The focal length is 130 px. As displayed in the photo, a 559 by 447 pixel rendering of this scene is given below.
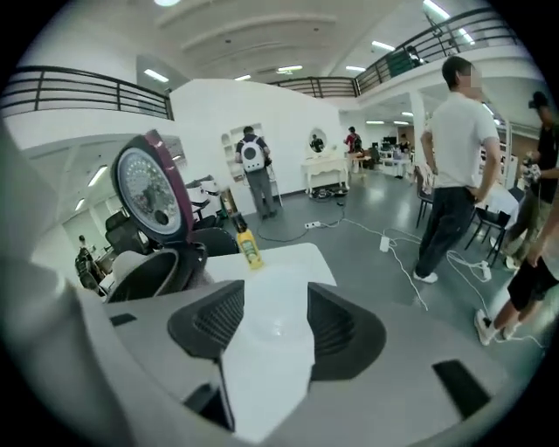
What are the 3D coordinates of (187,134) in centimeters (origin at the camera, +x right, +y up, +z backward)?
(-228.3, 212.0, -258.5)

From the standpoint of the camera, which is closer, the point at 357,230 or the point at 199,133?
the point at 357,230

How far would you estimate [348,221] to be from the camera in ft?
6.016

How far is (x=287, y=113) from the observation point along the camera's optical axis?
2.542 meters

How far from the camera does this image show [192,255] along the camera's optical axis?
0.888 feet

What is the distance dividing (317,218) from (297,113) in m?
2.491

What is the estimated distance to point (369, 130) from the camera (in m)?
5.309

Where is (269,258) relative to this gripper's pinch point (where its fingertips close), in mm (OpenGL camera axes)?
(-25, -91, -360)

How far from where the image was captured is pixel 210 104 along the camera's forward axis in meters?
2.297

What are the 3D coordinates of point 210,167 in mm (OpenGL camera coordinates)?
(-1667, 1289, -2934)

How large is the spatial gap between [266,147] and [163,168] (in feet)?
7.010

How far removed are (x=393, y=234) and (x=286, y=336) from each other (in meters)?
1.786

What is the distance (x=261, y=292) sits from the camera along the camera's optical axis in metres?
0.345

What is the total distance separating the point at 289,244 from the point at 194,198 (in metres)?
1.865

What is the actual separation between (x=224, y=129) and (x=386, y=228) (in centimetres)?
363.7

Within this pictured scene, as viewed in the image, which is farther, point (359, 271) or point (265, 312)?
point (359, 271)

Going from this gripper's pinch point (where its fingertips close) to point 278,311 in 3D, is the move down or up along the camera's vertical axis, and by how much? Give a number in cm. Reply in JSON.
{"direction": "down", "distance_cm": 17.6}

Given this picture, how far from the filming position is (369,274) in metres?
1.004

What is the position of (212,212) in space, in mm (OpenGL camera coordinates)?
(-1453, 147, -2740)

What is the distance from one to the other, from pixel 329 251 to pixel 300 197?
1.978 meters

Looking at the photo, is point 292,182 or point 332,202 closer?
point 332,202

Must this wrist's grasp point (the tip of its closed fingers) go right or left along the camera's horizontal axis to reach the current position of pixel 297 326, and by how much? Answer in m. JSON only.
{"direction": "right", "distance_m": 0.050}

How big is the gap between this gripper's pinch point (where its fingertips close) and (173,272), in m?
0.233

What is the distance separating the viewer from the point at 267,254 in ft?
1.603

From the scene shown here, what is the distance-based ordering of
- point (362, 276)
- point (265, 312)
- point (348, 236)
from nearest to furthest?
point (265, 312) → point (362, 276) → point (348, 236)

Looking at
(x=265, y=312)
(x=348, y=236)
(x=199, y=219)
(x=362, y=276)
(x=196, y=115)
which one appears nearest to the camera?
(x=265, y=312)

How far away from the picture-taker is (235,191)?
2.772m
